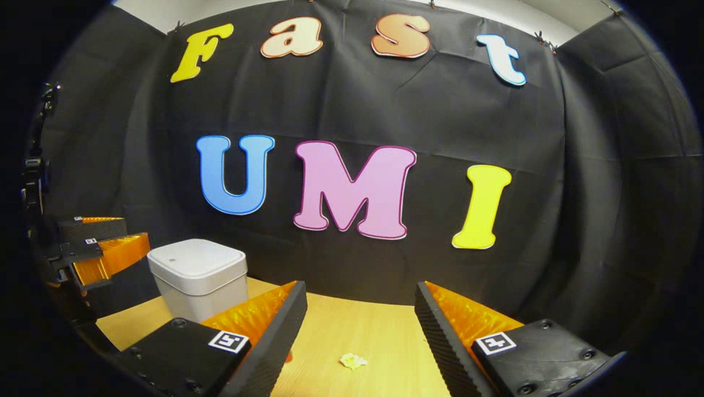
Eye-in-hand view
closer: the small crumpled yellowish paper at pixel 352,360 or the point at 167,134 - the small crumpled yellowish paper at pixel 352,360
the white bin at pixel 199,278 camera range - 15 in
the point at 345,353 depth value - 21 in
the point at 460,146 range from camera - 25 in
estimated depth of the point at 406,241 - 29 in
